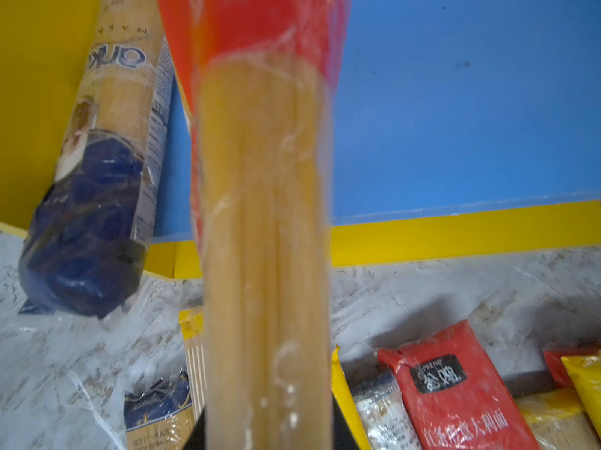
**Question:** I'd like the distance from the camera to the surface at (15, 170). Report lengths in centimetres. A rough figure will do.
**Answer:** 13 centimetres.

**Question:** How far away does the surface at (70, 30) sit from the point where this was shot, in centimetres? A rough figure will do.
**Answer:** 17 centimetres.

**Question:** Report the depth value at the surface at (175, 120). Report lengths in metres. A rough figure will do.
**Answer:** 0.18 metres.

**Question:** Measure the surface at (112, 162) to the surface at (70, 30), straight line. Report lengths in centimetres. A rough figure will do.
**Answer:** 12 centimetres.

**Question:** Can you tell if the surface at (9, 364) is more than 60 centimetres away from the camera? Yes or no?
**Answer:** No.

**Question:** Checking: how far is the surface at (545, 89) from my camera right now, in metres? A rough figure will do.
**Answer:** 0.17 metres.

